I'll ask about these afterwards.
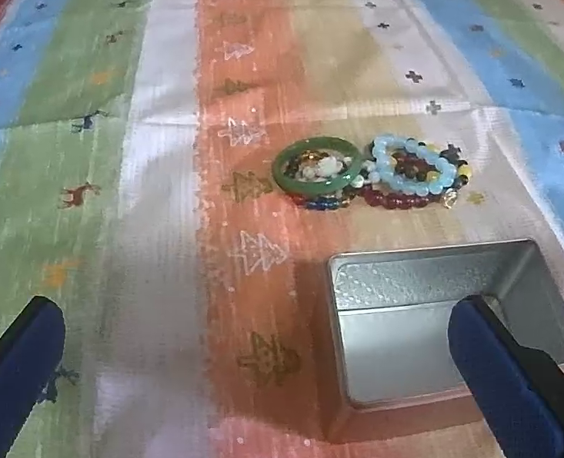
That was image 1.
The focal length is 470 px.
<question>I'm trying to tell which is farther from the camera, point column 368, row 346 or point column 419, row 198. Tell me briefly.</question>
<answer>The more distant is point column 419, row 198.</answer>
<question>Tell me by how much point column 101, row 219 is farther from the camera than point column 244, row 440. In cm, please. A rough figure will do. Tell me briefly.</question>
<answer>Depth difference is 9 cm.</answer>
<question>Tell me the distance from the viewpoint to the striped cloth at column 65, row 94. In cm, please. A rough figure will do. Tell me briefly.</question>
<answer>It's roughly 43 cm from the lens.</answer>
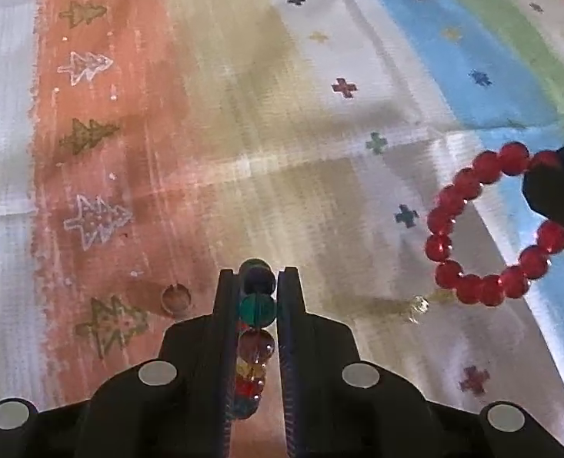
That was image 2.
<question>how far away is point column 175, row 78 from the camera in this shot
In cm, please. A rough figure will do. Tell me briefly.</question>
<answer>Point column 175, row 78 sits about 33 cm away.</answer>
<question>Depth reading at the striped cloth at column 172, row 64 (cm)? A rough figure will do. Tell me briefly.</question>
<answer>Around 34 cm.</answer>
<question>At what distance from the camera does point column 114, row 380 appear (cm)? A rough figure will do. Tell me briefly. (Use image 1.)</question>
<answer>Somewhere near 27 cm.</answer>
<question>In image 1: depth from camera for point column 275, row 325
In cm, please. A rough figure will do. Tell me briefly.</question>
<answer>It's 30 cm away.</answer>
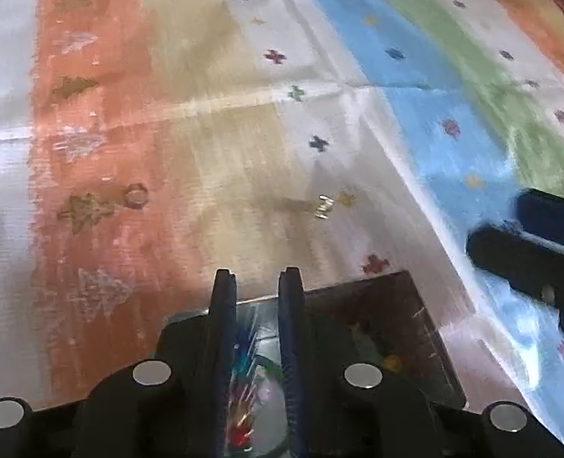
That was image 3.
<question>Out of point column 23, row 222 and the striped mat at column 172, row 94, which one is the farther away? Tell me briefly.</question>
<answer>The striped mat at column 172, row 94 is the farther one.</answer>
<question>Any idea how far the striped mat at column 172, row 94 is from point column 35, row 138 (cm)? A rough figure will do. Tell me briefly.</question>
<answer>Around 12 cm, point to point.</answer>
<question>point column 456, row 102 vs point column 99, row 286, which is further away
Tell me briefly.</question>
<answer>It's point column 456, row 102.</answer>
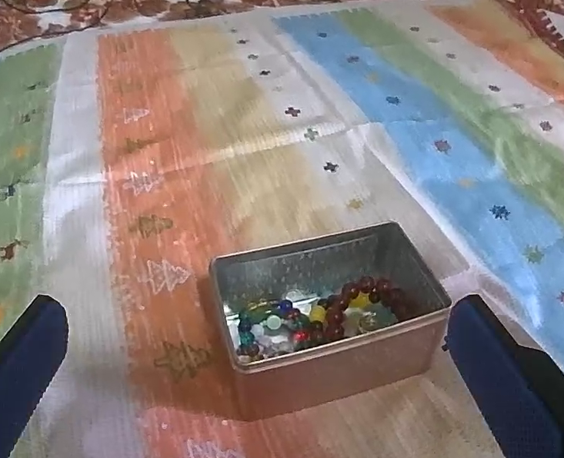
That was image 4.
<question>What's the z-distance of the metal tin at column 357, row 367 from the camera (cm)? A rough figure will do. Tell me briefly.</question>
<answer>28 cm from the camera.</answer>
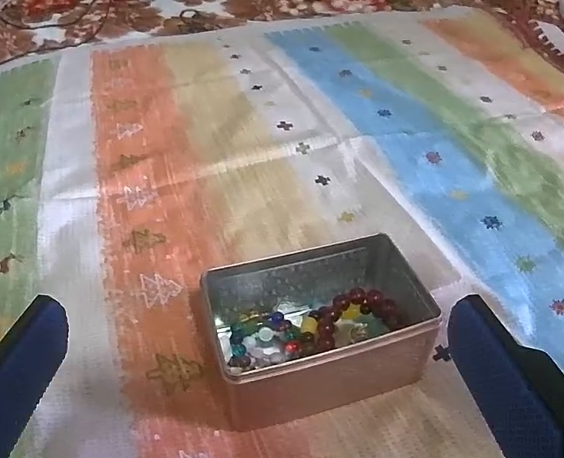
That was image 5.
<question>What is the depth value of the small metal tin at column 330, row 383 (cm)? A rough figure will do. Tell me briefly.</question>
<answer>Its depth is about 28 cm.</answer>
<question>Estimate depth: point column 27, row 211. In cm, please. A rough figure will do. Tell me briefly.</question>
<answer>Depth: 44 cm.</answer>
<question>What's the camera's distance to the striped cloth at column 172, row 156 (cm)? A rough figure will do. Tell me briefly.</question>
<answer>Roughly 53 cm.</answer>
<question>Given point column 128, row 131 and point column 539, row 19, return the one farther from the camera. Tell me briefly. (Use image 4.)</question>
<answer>It would be point column 539, row 19.</answer>
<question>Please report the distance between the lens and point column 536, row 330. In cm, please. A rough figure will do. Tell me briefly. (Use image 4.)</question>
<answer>Estimated at 34 cm.</answer>
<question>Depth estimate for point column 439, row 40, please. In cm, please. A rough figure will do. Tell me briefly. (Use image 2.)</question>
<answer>It's about 40 cm away.</answer>
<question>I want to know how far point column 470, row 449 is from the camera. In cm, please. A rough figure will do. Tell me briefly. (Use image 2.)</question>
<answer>The depth is 7 cm.</answer>
